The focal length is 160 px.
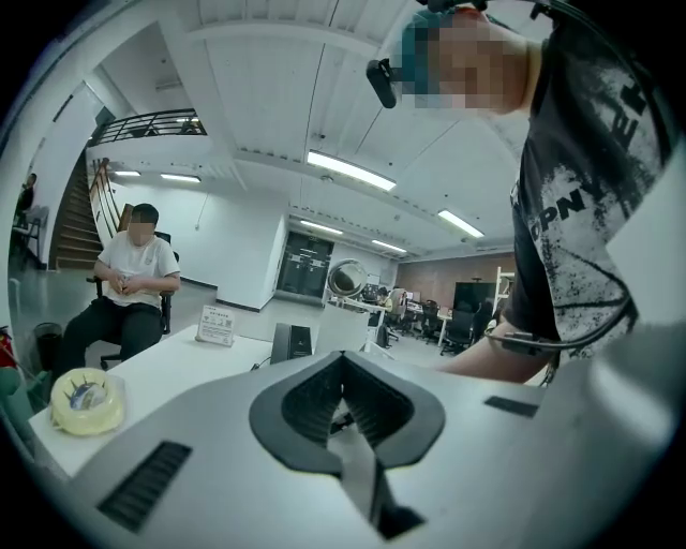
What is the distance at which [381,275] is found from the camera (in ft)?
16.145

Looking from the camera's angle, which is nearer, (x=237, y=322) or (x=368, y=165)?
(x=368, y=165)

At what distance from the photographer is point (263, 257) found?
11.160 feet

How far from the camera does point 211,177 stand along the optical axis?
115.75 inches

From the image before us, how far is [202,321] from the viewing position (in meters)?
0.414

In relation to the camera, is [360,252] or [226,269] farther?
[360,252]

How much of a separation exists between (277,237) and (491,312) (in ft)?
16.830

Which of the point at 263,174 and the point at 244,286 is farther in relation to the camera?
the point at 244,286

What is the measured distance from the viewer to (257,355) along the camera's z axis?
45.2 cm

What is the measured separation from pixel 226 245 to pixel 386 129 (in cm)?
366.6

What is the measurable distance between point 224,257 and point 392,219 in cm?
400.8

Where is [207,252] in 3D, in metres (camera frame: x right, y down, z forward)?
(-3.032, -0.456, 3.015)

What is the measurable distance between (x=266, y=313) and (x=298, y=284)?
144.9cm

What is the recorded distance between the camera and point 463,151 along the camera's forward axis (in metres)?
1.409

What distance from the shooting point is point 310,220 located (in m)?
4.389

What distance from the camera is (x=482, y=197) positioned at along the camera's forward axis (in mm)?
2027

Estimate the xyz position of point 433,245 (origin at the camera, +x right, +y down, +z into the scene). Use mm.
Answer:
(2665, -811, 4317)
